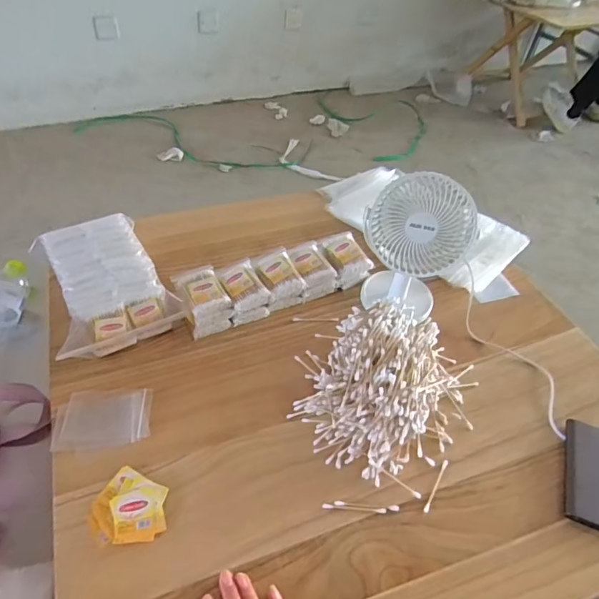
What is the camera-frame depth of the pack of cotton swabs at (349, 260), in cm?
76.9
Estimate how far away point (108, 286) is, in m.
0.643
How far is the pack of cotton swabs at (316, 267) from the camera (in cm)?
75.0
